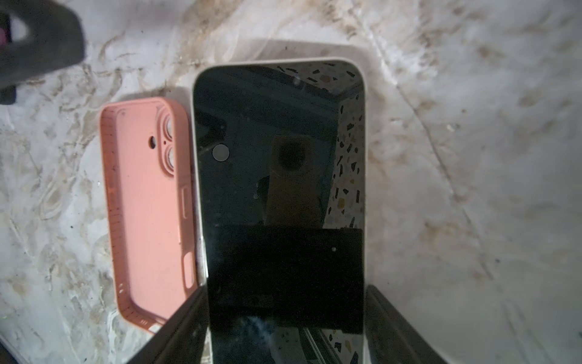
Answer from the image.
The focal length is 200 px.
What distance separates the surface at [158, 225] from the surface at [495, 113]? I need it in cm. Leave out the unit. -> 18.8
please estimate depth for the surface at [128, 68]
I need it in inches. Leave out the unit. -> 5.4
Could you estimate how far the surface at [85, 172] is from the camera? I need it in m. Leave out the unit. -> 0.168
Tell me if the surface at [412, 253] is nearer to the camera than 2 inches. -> no
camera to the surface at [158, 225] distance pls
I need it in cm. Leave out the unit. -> 14.4
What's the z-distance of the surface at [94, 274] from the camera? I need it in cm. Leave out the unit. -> 18.1
